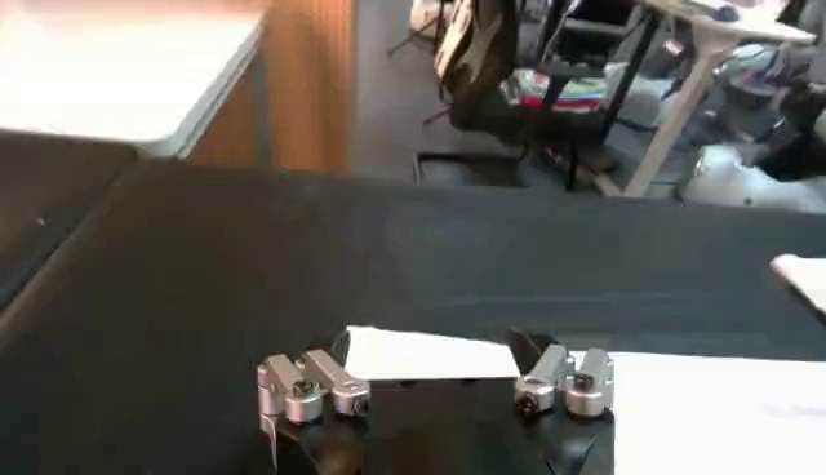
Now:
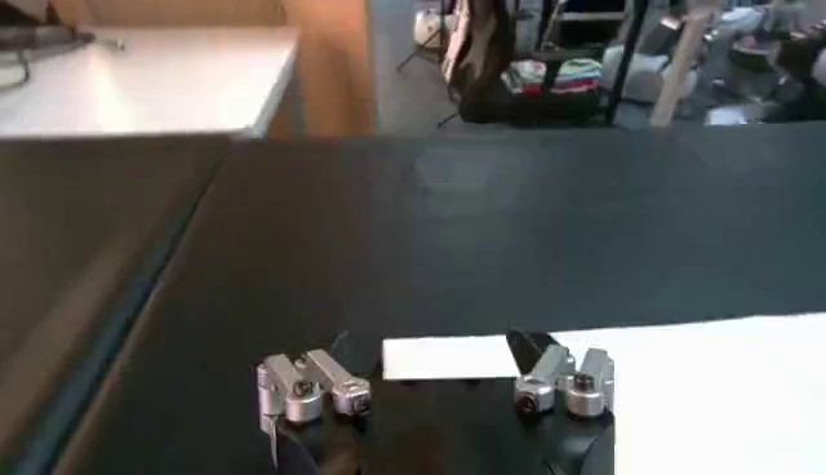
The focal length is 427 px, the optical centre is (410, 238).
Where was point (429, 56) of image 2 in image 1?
[423, 44]
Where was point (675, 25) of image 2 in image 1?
[678, 50]
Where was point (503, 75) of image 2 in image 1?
[502, 84]
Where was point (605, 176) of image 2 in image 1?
[650, 289]
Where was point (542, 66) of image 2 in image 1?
[546, 79]
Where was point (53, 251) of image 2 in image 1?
out of view
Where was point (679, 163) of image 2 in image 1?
[745, 277]
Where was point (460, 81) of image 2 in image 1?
[453, 83]
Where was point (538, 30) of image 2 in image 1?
[542, 35]
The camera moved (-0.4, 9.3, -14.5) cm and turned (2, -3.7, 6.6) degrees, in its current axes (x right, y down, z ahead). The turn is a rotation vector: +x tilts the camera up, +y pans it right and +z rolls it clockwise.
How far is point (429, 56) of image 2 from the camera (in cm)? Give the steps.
In image 1: (423, 44)
Lens distortion: small
With the camera's turn undone = (423, 44) rotated by (-2, 3.7, -6.6) degrees = (429, 59)
Shift in y = 59 - 56 = 3 px, too small to triangulate
Depth by eye ≈ 365.0 cm
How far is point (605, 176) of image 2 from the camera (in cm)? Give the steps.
In image 1: (650, 289)
Lens distortion: small
With the camera's turn undone = (650, 289) rotated by (-2, 3.7, -6.6) degrees = (694, 276)
Shift in y = 276 - 176 = 100 px
Pixels from centre = 276 - 238 = 38 px
Depth = (focal length × move down - pixels from centre × move ahead) / shift = (427 × 9.3 - 38 × (-14.5)) / 100 = (3971.1 - (-551)) / 100 = 4522.1 / 100 = 45.2 cm
